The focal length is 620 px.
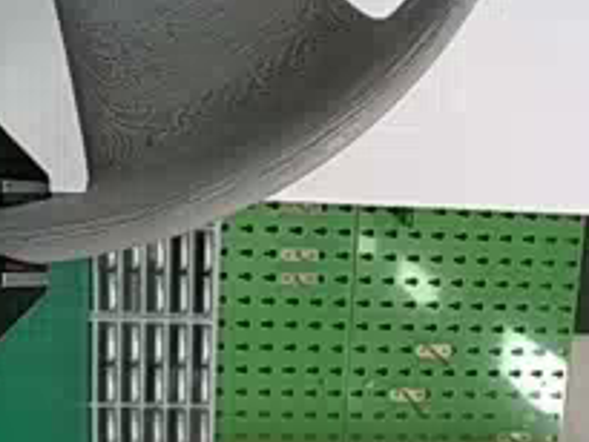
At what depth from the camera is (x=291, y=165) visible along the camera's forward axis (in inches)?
5.59

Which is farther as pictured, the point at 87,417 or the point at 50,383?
the point at 87,417

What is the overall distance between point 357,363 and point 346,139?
122.1 cm

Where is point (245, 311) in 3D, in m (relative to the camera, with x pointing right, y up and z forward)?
(-0.101, -0.188, 1.284)

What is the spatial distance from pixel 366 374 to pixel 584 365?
56.2 cm

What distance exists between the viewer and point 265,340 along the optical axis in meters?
1.294

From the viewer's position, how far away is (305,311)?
1294mm

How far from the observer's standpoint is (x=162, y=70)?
0.527 feet

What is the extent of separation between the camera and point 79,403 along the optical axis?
1.057 m

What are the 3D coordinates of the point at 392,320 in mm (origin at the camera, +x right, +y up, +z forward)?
(206, -211, 1311)

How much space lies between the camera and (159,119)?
161mm

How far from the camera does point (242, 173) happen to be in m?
0.141

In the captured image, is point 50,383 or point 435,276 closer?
point 50,383

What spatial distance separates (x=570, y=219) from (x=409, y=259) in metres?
0.358

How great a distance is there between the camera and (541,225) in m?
1.314

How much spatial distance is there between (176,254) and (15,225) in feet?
3.247

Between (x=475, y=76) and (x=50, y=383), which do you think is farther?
(x=50, y=383)

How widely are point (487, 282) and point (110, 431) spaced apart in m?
0.811

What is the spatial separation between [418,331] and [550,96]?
0.992 metres

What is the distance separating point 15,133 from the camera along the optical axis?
0.362 meters

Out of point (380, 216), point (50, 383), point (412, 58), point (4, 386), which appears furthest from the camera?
point (380, 216)

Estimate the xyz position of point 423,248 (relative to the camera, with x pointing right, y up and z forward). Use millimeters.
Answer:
(270, -58, 1300)

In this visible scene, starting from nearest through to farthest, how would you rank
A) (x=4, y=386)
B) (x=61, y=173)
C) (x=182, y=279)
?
(x=61, y=173) → (x=4, y=386) → (x=182, y=279)
